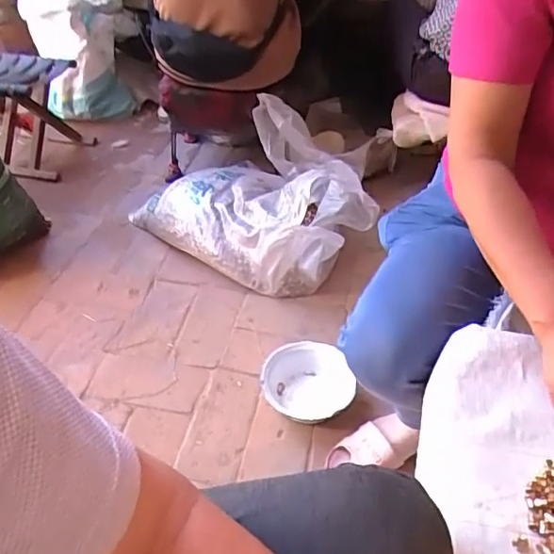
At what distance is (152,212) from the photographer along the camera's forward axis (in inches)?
50.84

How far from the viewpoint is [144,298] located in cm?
122.1

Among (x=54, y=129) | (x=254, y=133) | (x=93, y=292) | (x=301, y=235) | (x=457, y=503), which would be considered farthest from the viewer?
(x=54, y=129)

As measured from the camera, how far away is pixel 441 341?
2.062 feet

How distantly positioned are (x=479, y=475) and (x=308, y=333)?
0.638 metres

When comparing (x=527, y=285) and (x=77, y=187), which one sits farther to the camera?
(x=77, y=187)

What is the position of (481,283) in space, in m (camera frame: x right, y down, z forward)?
(0.262, 0.008, 0.688)

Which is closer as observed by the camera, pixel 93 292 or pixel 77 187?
pixel 93 292

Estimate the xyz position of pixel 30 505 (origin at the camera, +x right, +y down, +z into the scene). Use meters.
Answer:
(-0.116, 0.107, 0.253)

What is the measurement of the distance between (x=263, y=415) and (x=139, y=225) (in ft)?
2.061

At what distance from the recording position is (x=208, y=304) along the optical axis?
1.225m

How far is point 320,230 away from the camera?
114.0cm

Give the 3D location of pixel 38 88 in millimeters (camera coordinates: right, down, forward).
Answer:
(-677, -535, 1523)

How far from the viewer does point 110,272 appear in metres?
1.265

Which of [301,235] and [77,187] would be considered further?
[77,187]

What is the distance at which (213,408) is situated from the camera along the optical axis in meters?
1.037

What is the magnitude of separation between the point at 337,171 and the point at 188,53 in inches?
15.68

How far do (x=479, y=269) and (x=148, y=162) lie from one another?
1128 mm

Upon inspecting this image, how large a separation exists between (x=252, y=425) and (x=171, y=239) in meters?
0.505

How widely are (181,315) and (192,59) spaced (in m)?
0.551

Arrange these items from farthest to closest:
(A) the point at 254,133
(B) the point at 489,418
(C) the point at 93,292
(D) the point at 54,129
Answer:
(D) the point at 54,129 > (A) the point at 254,133 > (C) the point at 93,292 > (B) the point at 489,418

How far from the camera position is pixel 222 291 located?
123.7 centimetres

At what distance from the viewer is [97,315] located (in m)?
1.195
